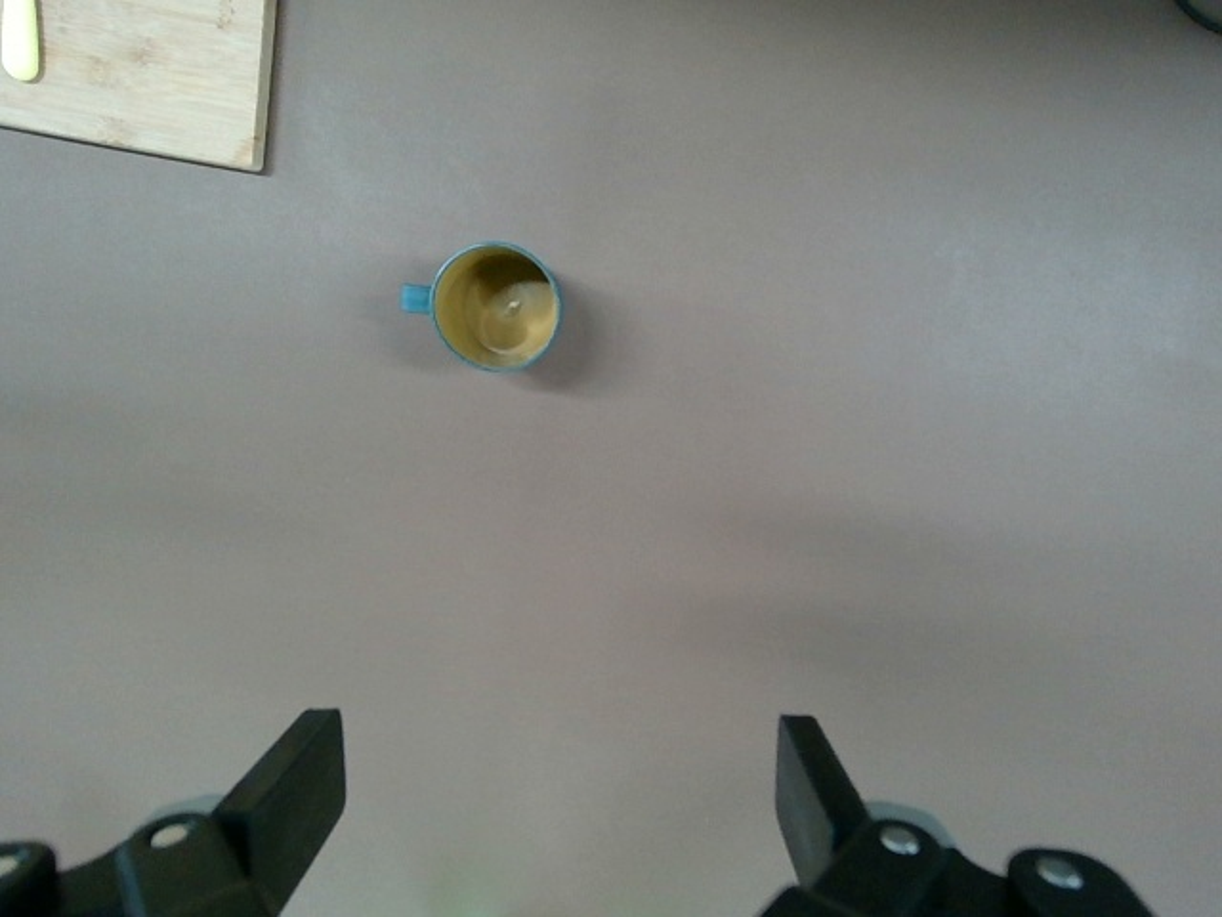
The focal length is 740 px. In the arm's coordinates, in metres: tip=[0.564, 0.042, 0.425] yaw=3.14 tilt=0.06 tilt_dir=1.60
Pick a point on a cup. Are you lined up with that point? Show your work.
Cup: at (493, 304)
Where the gripper would land: (595, 444)
Gap right in the picture ≈ -0.074 m
Gap up in the picture ≈ 0.109 m
Picture right, in the arm's axes = (cos(yaw), sin(yaw)) = (cos(3.14), sin(3.14)) = (-1.000, 0.002)
Picture up, in the arm's axes = (-sin(yaw), cos(yaw)) = (-0.002, -1.000)
Move = gap right · picture right + gap up · picture up = -0.074 · (-1.000, 0.002) + 0.109 · (-0.002, -1.000) = (0.074, -0.109) m
Target = tip + move = (0.564, 0.042) + (0.074, -0.109) = (0.638, -0.067) m
Distance to move = √(0.074² + (-0.109)²) = 0.132 m
Lined up (within 0.02 m)? 0.132 ≥ 0.02, so no
